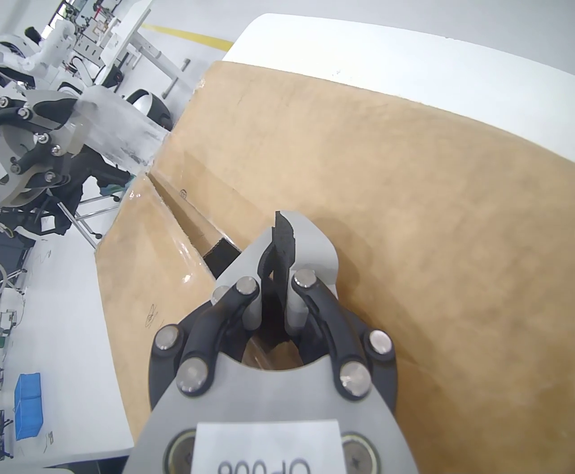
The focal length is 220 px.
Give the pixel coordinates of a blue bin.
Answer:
(26, 404)

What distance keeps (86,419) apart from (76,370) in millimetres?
434

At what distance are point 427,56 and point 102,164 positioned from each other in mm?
2209

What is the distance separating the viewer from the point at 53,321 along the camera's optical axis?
7.284 ft

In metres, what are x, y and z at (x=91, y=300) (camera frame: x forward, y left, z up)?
(1.897, 1.763, -0.692)

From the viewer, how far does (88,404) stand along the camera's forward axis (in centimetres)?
150.7

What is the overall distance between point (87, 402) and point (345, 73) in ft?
8.507

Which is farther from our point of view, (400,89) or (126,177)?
(126,177)

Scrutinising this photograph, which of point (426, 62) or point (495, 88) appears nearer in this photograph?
point (495, 88)

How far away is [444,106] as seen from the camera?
22.7 centimetres

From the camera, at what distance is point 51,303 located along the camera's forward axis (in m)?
2.360

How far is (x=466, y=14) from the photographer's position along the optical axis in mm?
817

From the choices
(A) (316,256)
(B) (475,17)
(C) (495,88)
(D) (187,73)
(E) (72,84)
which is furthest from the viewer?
(D) (187,73)

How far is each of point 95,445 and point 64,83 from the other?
266.0 centimetres

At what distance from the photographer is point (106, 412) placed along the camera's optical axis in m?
1.378

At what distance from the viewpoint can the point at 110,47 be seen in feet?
4.965

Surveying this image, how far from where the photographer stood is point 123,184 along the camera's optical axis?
6.225ft

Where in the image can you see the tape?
(116, 126)

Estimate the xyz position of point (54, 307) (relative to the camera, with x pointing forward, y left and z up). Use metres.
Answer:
(2.297, 2.634, -0.947)

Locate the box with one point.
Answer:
(404, 180)
